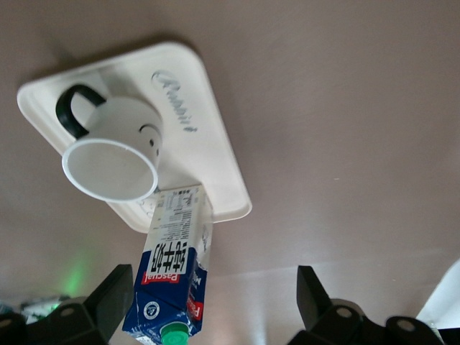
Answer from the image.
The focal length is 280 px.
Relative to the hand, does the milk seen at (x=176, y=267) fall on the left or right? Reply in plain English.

Looks like left.

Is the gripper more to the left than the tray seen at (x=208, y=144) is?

no

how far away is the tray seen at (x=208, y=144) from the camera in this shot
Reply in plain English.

Roughly 37.2 cm.

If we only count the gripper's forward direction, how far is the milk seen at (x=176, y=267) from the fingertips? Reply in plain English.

The milk seen at (x=176, y=267) is 17.5 cm ahead.

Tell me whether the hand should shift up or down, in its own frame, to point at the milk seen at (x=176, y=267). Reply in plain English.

Move the gripper down.

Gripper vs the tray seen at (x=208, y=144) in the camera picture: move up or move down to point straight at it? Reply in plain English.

Move up in the image.

